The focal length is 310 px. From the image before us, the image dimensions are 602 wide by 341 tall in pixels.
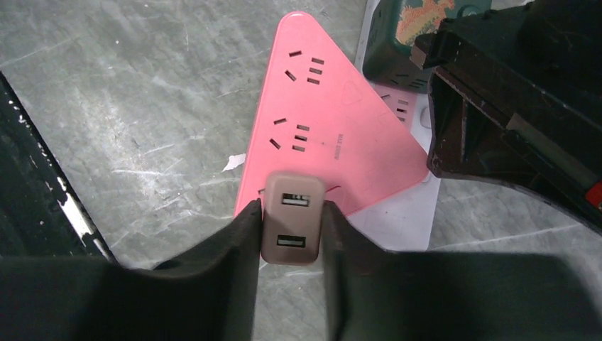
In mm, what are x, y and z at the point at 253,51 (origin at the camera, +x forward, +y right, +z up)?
(245, -43, 94)

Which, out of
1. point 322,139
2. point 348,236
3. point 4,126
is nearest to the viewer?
point 348,236

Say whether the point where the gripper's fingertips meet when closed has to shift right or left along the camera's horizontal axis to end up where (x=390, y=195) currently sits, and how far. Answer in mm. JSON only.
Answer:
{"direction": "right", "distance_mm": 58}

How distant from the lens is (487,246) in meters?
0.269

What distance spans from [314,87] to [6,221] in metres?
0.240

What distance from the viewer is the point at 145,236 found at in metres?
0.233

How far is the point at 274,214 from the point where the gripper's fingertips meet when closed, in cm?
1.7

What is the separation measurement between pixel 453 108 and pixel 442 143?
24 millimetres

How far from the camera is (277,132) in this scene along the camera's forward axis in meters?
0.185

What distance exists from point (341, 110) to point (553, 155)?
4.67 inches

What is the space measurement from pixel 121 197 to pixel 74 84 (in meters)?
0.091

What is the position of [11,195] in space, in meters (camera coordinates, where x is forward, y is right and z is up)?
(0.221, -0.214, -0.019)

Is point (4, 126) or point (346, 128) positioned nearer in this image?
point (346, 128)

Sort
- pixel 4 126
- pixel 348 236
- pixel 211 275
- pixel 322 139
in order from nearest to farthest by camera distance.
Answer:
pixel 211 275 < pixel 348 236 < pixel 322 139 < pixel 4 126

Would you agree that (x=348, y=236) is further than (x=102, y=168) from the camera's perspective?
No

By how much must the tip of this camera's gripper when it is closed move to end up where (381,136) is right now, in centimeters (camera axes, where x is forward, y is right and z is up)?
(4.5, 5.3, 3.9)

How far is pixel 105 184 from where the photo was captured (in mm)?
230

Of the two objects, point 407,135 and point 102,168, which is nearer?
point 407,135

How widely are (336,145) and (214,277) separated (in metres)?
0.132

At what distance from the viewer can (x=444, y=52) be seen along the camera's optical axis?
0.112 meters

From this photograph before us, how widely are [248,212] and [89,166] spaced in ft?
0.577

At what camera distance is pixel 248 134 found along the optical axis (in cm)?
24.4

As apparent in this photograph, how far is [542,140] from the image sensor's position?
0.089m

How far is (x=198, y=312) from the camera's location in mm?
60

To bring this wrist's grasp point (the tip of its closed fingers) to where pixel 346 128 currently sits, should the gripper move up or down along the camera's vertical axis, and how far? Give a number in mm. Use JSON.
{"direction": "up", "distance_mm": 43}

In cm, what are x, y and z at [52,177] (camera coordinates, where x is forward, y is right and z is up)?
(22.5, -18.7, -0.7)

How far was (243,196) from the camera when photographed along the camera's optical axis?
181mm
